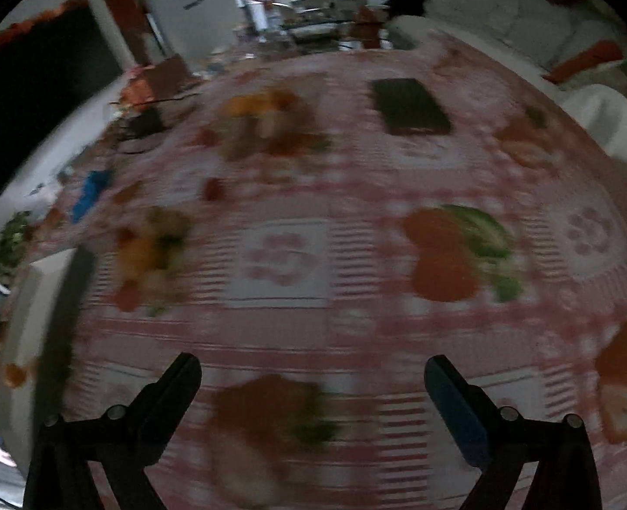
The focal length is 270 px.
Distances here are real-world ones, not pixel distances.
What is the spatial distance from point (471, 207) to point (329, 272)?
0.397 ft

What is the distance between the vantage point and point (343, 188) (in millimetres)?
214

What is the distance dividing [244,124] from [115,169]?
32.4 centimetres

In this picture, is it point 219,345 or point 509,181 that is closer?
point 219,345

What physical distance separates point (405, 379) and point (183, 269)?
179 mm

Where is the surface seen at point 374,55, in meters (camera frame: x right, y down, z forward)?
(0.125, -0.418, 0.436)

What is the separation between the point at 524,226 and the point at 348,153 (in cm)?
16.8

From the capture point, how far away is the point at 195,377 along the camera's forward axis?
0.301ft

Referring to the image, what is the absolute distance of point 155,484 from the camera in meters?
0.10

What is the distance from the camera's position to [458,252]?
0.16m

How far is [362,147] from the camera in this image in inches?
9.57

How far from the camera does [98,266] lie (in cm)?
23.5

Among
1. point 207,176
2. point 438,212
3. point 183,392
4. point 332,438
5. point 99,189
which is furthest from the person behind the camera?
point 99,189

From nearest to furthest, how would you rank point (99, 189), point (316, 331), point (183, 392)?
point (183, 392)
point (316, 331)
point (99, 189)

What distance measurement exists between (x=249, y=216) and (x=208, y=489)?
20.1cm

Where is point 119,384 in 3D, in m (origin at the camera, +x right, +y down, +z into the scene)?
(-0.152, 0.097, 0.150)

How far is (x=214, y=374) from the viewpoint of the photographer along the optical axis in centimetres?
14.5

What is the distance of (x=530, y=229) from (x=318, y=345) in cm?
18.0

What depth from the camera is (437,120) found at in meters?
0.24

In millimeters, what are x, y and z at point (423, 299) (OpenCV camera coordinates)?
(65, 26, 149)

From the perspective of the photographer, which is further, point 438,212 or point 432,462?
point 438,212

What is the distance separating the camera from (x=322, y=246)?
18.4 centimetres
